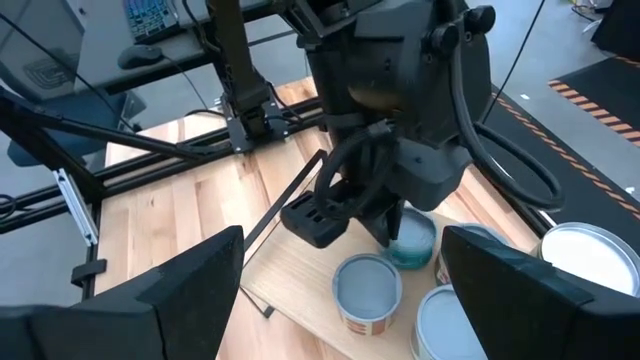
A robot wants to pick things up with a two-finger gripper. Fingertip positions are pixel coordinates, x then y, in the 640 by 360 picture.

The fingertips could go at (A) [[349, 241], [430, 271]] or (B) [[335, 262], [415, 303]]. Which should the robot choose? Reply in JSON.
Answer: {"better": "B", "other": "slips"}

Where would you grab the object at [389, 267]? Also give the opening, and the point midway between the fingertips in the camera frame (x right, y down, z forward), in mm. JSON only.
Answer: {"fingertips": [[325, 296], [409, 298]], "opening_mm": 84, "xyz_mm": [49, 116, 325]}

